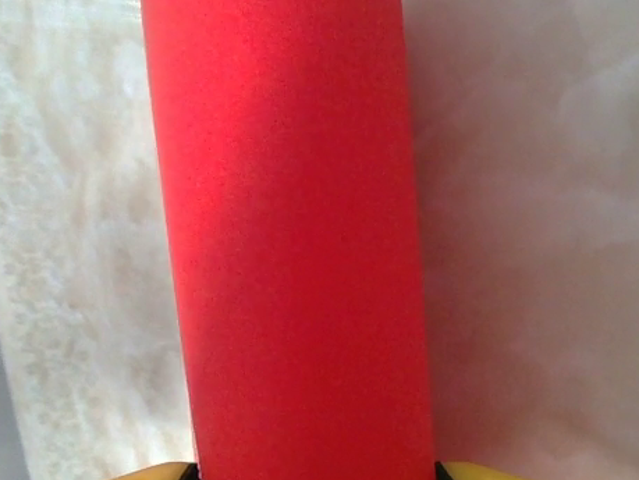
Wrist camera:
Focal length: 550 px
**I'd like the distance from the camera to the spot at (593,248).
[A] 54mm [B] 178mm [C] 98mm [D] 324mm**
[C]

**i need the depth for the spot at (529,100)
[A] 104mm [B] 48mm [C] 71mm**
[A]

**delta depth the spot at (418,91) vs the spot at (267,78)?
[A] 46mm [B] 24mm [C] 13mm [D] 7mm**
[A]

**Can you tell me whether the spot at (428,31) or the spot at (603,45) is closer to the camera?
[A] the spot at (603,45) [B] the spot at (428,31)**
[A]

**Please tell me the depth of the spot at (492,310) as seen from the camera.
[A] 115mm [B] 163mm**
[A]

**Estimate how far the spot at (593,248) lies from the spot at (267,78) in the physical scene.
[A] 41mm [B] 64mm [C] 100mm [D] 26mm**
[B]

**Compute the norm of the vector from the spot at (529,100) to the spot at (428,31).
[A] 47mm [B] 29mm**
[B]

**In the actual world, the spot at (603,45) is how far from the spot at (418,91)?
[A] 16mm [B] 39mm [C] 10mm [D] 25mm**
[B]

